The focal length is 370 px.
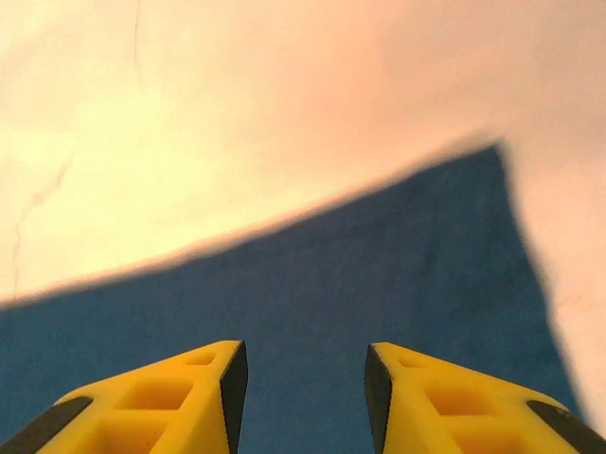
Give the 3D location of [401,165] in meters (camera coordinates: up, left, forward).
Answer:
(0.027, -0.045, 0.165)

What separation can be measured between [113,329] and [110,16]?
0.609 ft

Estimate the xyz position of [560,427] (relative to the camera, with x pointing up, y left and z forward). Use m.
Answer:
(-0.031, -0.040, 0.057)

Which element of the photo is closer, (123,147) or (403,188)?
(403,188)

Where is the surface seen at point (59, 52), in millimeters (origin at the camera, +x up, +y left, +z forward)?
(109, 151, 230)

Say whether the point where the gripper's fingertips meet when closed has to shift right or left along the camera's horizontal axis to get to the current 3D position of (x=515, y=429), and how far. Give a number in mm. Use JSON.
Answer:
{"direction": "right", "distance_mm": 32}

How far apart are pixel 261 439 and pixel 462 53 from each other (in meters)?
0.206

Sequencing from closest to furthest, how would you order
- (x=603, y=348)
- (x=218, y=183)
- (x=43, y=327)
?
(x=603, y=348)
(x=218, y=183)
(x=43, y=327)

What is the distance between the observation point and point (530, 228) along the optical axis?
0.488ft

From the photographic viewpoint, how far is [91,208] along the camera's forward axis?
22.5cm

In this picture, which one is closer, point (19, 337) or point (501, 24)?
point (501, 24)

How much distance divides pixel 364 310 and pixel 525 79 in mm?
118

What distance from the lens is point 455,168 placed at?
0.516 ft

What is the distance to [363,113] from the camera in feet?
0.557

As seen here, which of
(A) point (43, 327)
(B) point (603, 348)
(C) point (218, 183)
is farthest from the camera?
(A) point (43, 327)

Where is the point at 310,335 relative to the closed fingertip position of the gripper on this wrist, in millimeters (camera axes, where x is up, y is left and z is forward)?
(-19, -3, 87)

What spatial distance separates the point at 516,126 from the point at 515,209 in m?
0.034

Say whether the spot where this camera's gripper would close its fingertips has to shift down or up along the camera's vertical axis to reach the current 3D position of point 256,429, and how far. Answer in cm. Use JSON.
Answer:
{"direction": "down", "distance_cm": 7.2}

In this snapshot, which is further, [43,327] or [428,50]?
[43,327]

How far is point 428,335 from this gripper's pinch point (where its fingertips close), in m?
0.089

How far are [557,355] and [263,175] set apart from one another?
149 mm

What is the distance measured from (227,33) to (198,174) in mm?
75

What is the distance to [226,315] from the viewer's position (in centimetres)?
19.6

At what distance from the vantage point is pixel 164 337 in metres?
0.210

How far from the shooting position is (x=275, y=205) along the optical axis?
185 millimetres

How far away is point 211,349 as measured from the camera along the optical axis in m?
0.084

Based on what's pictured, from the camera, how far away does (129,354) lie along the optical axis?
21.8cm
